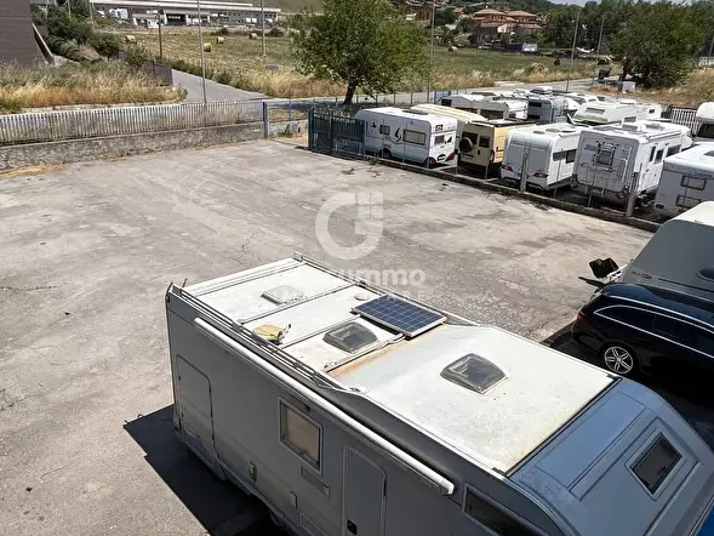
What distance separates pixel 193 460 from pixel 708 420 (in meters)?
7.53

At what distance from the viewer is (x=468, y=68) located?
70.1m

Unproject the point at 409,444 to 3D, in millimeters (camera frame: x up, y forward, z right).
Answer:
(-1272, 4192, 377)

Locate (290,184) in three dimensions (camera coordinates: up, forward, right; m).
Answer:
(3.09, 20.94, -2.47)

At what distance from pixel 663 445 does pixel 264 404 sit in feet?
11.1

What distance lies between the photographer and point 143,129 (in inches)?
1000

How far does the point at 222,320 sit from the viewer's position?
237 inches

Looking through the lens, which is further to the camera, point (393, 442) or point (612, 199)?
point (612, 199)

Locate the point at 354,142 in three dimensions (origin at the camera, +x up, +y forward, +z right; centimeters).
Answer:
(576, 2587, -11)

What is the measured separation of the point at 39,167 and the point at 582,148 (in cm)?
2010

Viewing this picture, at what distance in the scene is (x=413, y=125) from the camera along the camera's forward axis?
77.1 ft

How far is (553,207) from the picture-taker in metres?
19.3

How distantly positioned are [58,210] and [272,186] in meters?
7.05

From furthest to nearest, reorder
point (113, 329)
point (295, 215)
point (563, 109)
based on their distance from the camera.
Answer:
point (563, 109) > point (295, 215) > point (113, 329)

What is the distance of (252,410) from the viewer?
5.78m

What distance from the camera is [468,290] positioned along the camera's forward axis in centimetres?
1271

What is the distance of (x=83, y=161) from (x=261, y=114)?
9560 mm

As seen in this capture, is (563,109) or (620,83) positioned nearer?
(563,109)

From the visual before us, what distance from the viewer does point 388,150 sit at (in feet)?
81.6

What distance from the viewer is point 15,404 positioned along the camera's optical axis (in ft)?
27.7

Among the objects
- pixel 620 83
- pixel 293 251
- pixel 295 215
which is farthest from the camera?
pixel 620 83

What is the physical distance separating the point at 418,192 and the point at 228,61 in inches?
1815

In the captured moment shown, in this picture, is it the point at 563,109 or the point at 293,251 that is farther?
the point at 563,109
